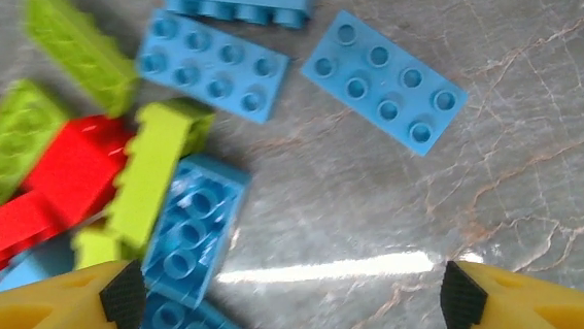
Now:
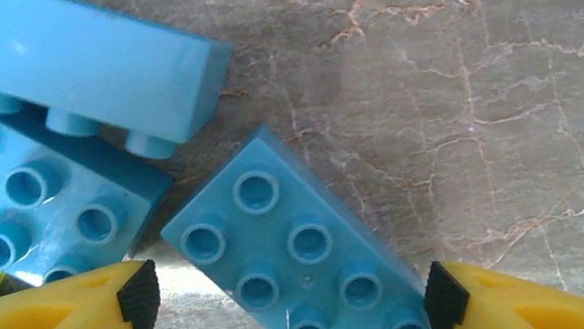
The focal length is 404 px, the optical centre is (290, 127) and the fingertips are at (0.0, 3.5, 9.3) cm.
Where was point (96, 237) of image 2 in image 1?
[264, 74]
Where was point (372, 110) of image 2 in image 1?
out of view
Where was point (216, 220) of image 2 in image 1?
[328, 54]
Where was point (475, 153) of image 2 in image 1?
[469, 13]
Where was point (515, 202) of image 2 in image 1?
[502, 40]
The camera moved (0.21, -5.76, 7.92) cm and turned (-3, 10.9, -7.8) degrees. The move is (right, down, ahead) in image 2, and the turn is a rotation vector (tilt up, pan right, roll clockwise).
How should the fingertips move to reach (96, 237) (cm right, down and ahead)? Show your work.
In image 1: (264, 74)
Lens distortion: small
Without the rotation = (264, 74) rotated by (3, -10.9, 7.8) degrees = (194, 42)
Disparity in y = 42 - 237 = -195 px
Pixels from centre = 42 - 127 = -85 px
Depth = (focal length * move down - pixels from centre * move ahead) / disparity = (404 * (-5.76) - (-85) * 7.92) / (-195) = (-2327.04 - (-673.2)) / (-195) = -1653.84 / (-195) = 8.5 cm
Right of the camera = (x - centre x) * depth / focal length = (96 - 290) * 8.5 / 404 = -4.1 cm
Down from the camera = (y - centre y) * depth / focal length = (237 - 127) * 8.5 / 404 = 2.3 cm
Offset = (right, down, depth) - fingertips = (-4.1, 2.3, 8.5) - (0.0, 3.5, 9.3) = (-4.1, -1.2, -0.8) cm
Is that point where the fingertips would close? maybe
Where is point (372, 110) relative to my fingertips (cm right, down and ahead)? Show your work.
In image 1: out of view, so can't triangulate
Estimated depth ≈ 10.5 cm
Right of the camera = (x - centre x) * depth / focal length = (372 - 290) * 10.5 / 404 = 2.1 cm
Down from the camera = (y - centre y) * depth / focal length = (110 - 127) * 10.5 / 404 = -0.4 cm
Offset = (right, down, depth) - fingertips = (2.1, -0.4, 10.5) - (0.0, 3.5, 9.3) = (2.1, -3.9, 1.2) cm
Is that point where the fingertips would close? no
